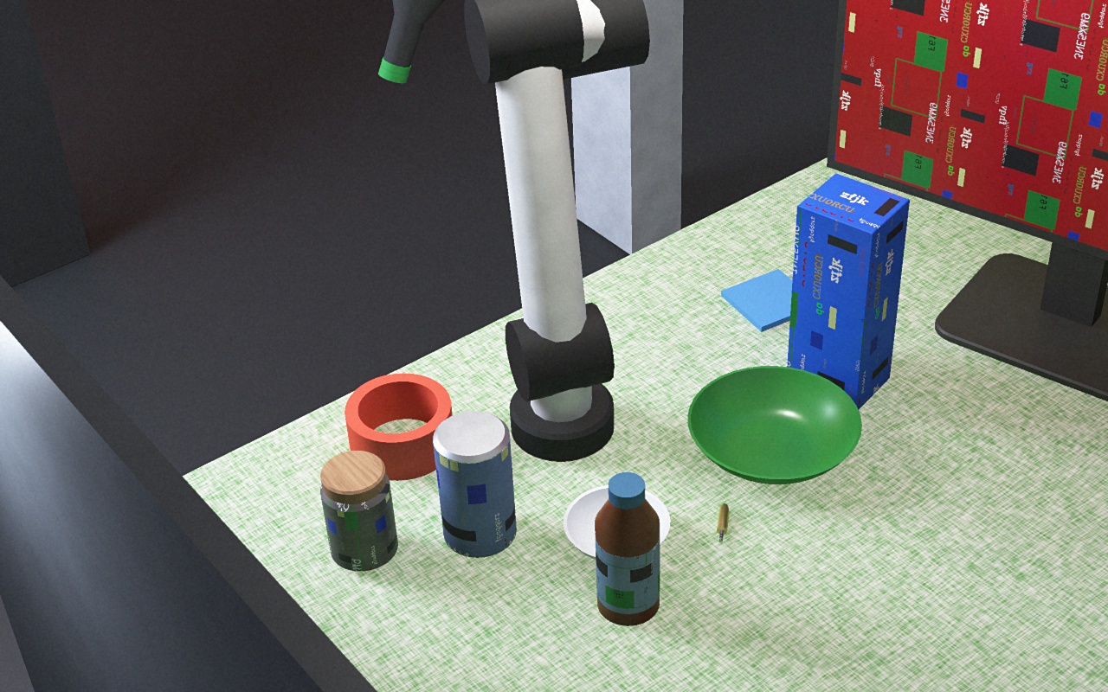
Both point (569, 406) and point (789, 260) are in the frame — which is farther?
point (789, 260)

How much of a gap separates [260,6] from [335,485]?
8.791 ft

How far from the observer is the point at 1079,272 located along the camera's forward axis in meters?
1.66

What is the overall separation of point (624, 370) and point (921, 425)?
0.975 feet

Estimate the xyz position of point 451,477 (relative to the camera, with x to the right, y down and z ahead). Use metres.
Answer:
(-0.087, 0.113, 1.418)

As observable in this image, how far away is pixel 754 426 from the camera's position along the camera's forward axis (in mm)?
1595

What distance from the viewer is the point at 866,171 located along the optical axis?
5.715ft

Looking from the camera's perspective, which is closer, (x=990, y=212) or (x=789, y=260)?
(x=990, y=212)

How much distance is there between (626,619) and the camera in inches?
55.19

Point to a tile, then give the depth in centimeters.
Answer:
[763, 299], 174.7 centimeters

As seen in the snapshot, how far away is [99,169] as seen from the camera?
10.968 ft

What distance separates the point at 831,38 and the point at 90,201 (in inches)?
63.71

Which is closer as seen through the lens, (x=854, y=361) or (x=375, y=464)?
(x=375, y=464)

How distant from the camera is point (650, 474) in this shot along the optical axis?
1.55 meters

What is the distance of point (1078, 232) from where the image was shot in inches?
63.87

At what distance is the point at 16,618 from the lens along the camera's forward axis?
1503 millimetres

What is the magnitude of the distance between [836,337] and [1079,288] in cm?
28.3

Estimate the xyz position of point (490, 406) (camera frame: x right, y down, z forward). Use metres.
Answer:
(-0.063, 0.060, 1.638)
